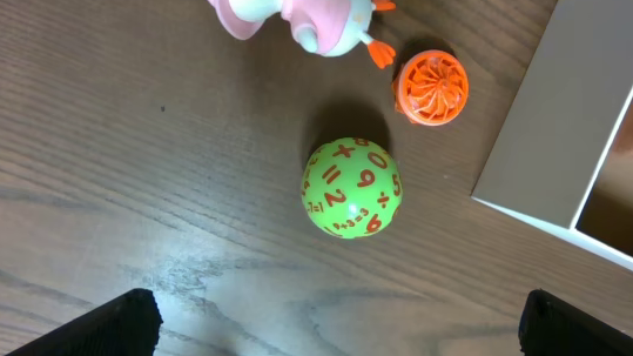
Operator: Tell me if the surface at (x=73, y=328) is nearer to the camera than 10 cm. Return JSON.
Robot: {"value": true}
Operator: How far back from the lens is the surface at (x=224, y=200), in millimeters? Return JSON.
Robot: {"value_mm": 275}
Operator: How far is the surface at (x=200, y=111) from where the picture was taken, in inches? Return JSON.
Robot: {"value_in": 10.4}
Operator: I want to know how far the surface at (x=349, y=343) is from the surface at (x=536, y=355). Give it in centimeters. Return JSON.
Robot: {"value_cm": 23.5}
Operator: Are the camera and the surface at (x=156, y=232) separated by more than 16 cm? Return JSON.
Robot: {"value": true}
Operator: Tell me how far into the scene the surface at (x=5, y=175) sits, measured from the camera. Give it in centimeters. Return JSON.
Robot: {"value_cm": 25.3}
